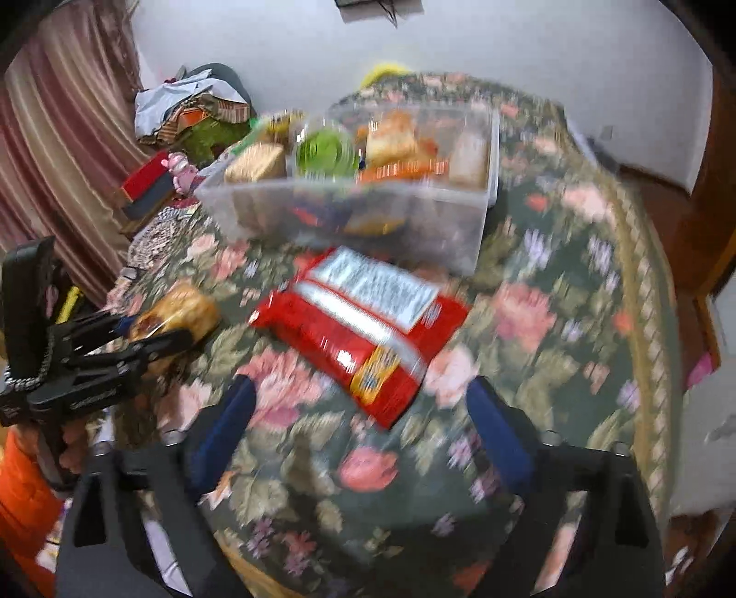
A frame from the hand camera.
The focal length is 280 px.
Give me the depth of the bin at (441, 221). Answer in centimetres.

16.5 cm

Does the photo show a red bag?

yes

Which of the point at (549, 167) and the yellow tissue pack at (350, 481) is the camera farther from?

no yellow tissue pack in this image

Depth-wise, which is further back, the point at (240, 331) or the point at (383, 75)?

the point at (383, 75)

